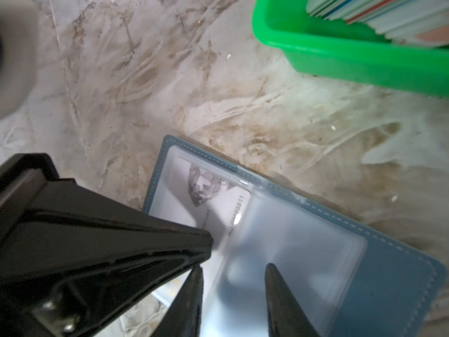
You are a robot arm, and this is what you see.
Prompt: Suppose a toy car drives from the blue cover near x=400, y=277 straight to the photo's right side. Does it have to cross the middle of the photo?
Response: no

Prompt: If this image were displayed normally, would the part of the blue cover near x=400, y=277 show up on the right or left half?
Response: right

